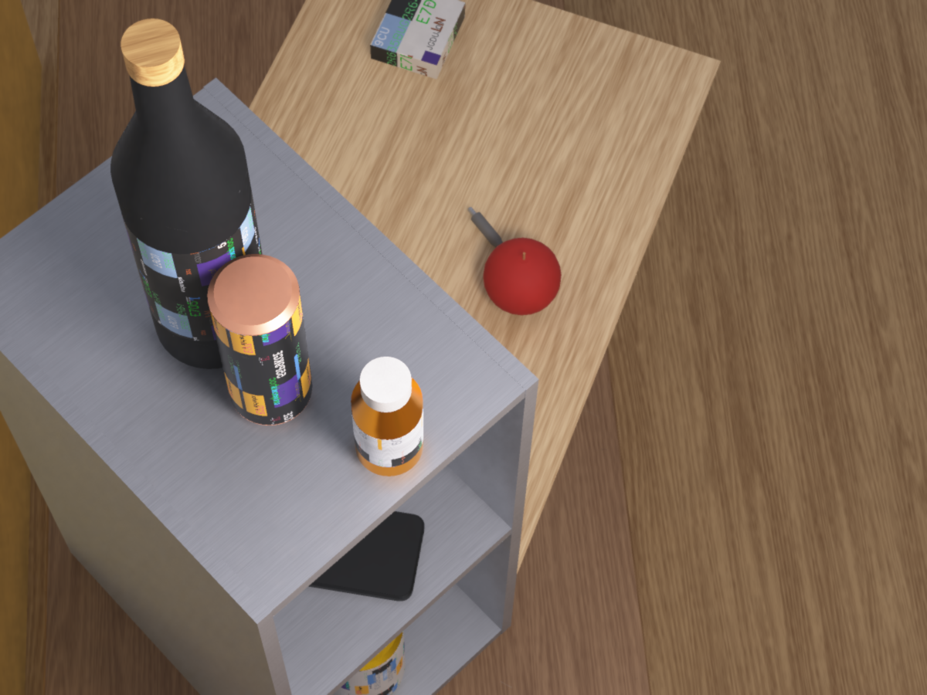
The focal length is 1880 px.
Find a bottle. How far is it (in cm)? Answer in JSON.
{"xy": [387, 418], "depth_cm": 110.8}
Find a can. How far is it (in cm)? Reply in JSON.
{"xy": [261, 338], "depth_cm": 107.7}
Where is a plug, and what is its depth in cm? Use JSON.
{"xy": [485, 228], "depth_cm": 182.3}
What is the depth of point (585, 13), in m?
2.727
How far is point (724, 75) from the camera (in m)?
2.682
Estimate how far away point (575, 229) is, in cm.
183.6
